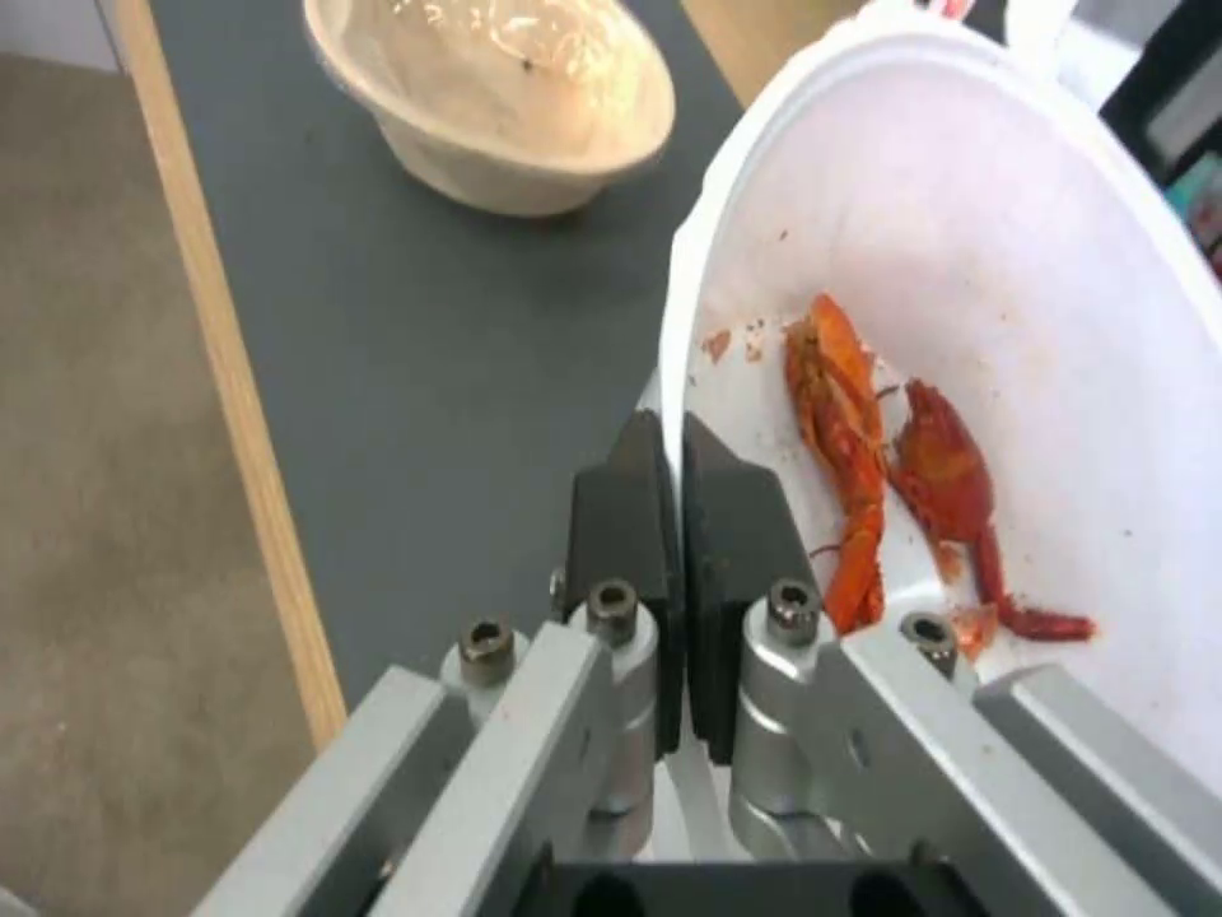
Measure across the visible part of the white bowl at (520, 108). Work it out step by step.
Real span ~ 18.1 cm
Edge pixels: (367, 108), (674, 108)
Span in the image = 674 - 367 = 307 px
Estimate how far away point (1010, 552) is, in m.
0.224
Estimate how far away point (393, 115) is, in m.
0.310
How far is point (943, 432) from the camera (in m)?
0.230
